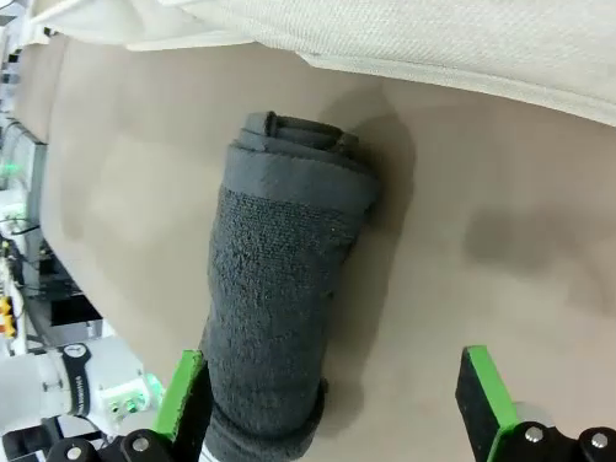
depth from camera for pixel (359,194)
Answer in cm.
I'd estimate 21.3 centimetres.
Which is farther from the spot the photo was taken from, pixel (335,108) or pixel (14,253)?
Pixel (14,253), I'd say.
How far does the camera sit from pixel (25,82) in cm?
It's about 178.7 centimetres away.
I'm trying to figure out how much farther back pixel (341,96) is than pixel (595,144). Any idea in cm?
Pixel (341,96) sits 9.7 centimetres further back.
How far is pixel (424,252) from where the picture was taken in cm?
22.8 centimetres or so.
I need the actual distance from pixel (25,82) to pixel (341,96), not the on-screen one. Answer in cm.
Somewhere around 217.1 centimetres.
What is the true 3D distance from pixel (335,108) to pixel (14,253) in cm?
Best guess: 177.5 centimetres.
